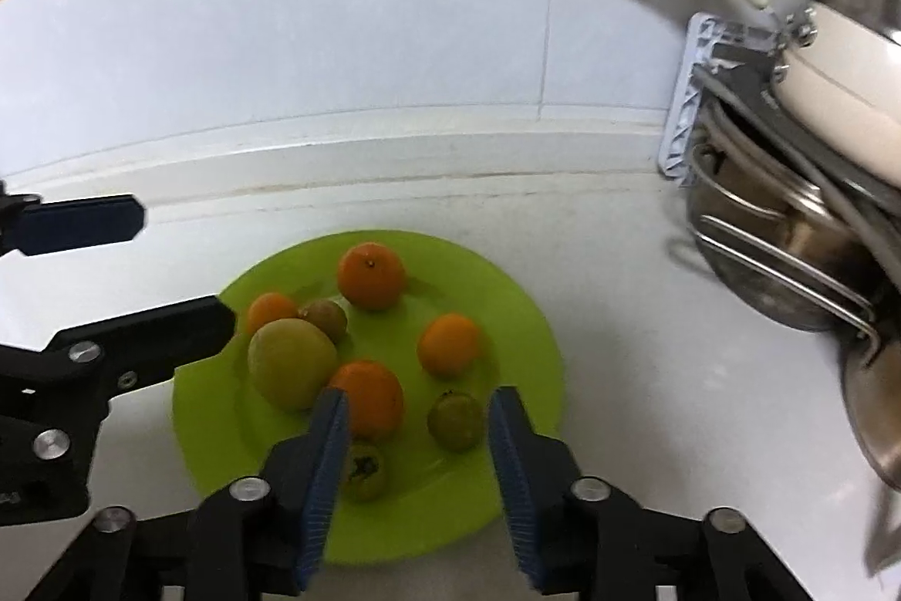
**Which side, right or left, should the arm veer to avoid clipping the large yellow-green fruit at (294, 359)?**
Right

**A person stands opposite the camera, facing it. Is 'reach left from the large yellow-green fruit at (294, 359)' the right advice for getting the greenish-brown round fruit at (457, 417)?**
Yes

